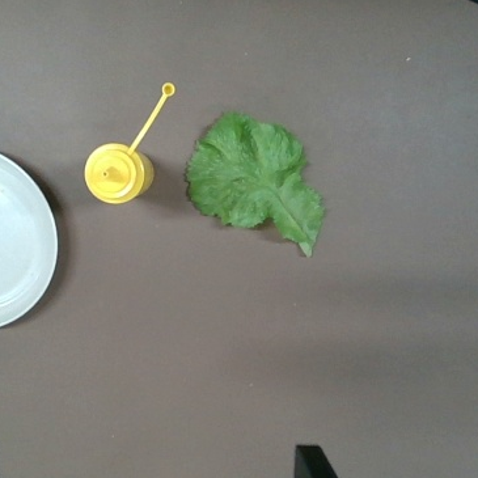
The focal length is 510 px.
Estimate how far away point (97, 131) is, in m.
0.531
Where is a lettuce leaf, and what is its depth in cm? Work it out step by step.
Pixel: (246, 165)
Endpoints: (194, 152), (321, 201)
Span in pixels = sqrt((321 - 194)**2 + (201 - 152)**2) = 136 px
Real span ~ 14.4 cm
Distance from the camera = focal length * real span / span in pixels = 510 * 14.4 / 136 = 54.0 cm
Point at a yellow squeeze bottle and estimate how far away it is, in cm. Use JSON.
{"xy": [118, 172], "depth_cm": 38.9}
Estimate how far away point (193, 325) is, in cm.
57.1
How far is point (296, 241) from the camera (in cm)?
54.7
